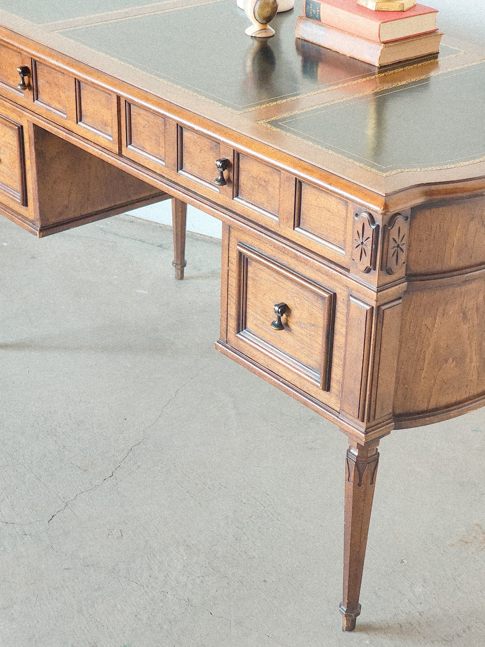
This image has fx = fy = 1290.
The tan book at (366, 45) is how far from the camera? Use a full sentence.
The depth of the tan book at (366, 45) is 2.4 m.

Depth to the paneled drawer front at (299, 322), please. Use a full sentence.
The camera sees the paneled drawer front at (299, 322) at a depth of 2.2 m.

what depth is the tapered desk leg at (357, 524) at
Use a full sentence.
Looking through the camera, the tapered desk leg at (357, 524) is about 2.3 m away.

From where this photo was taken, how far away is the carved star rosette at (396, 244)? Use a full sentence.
Seen from the camera, the carved star rosette at (396, 244) lies at a depth of 2.0 m.

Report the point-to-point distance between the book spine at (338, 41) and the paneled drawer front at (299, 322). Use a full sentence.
The paneled drawer front at (299, 322) lies at a distance from the book spine at (338, 41) of about 0.6 m.

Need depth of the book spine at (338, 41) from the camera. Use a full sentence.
Looking through the camera, the book spine at (338, 41) is about 2.5 m away.

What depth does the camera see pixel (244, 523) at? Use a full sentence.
Relative to the camera, pixel (244, 523) sits at a depth of 2.6 m.

